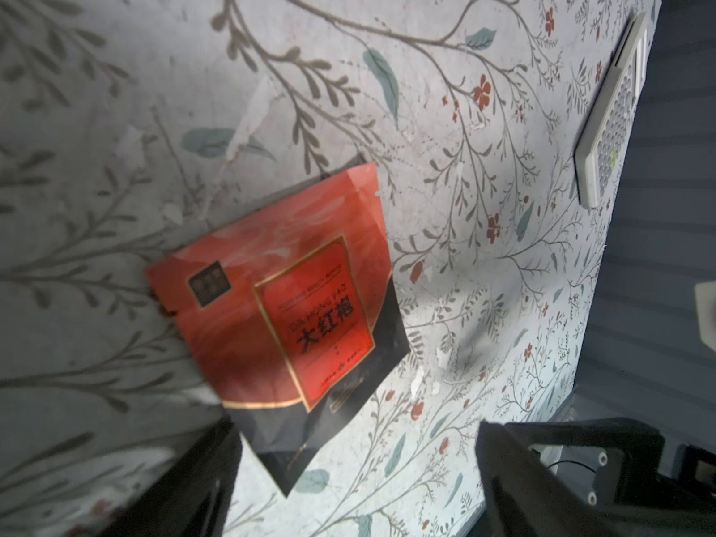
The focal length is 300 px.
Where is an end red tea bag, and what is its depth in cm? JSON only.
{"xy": [279, 293], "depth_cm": 9.5}
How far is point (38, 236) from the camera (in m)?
0.060
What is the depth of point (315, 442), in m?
0.119
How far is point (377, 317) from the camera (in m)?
0.129
